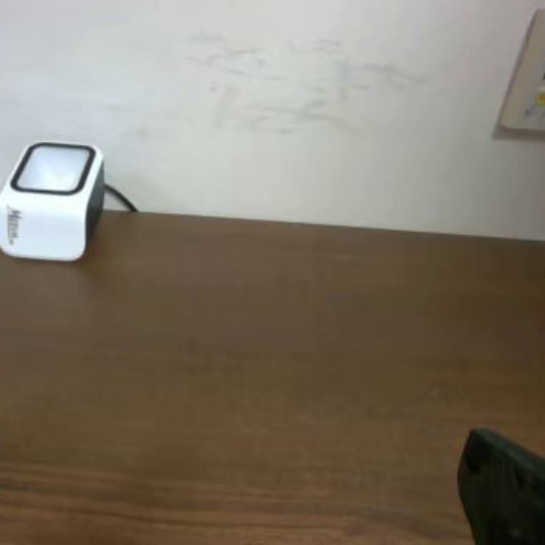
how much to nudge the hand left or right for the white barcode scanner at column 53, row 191 6.8 in to the left
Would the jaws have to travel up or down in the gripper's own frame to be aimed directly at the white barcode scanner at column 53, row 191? Down
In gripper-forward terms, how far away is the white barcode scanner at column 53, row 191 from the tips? Approximately 16.0 in
